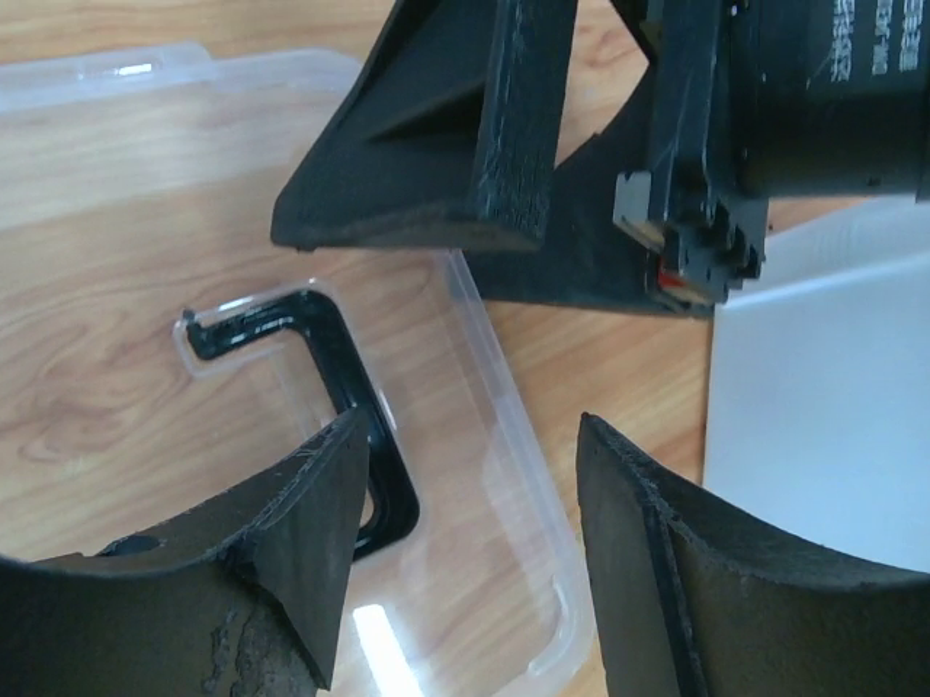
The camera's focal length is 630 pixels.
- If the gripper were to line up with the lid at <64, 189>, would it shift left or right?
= left
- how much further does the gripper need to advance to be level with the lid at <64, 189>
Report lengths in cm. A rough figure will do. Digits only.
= 7
